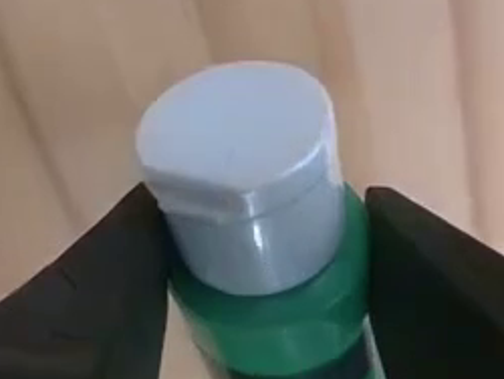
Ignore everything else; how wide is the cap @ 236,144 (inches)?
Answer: 1.0in.
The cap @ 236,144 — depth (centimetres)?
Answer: 8.4cm.
